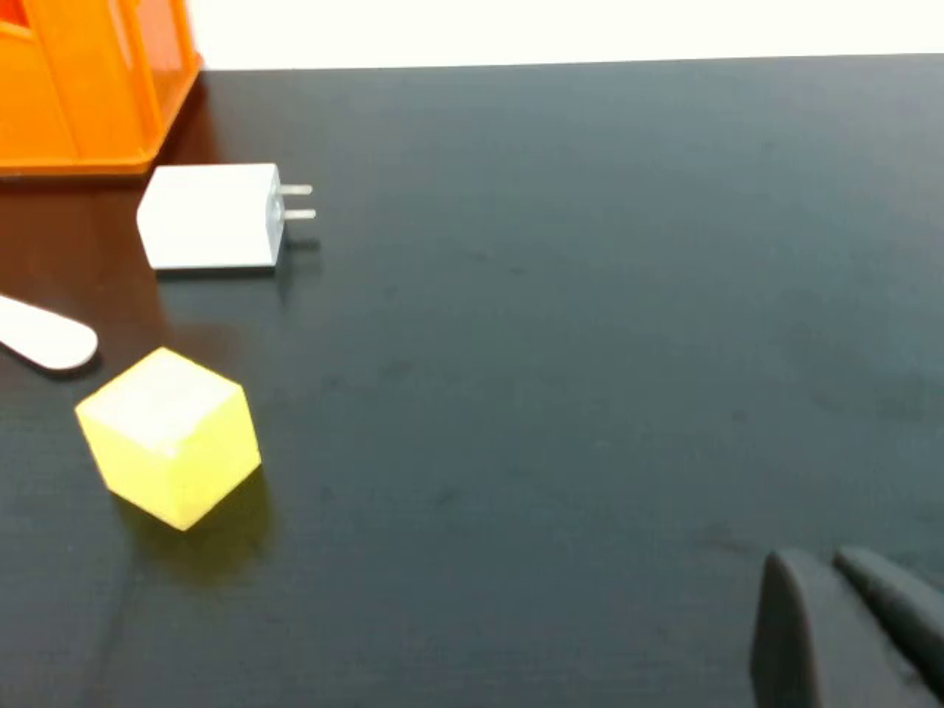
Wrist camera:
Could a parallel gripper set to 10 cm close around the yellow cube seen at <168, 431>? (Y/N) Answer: Y
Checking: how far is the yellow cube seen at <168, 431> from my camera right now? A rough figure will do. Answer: Looks like 27 cm.
